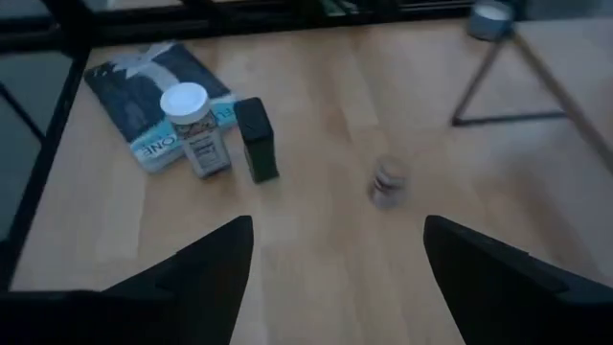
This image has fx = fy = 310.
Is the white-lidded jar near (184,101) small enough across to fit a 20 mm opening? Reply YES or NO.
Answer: NO
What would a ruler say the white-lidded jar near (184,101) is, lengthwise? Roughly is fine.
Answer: 108 mm
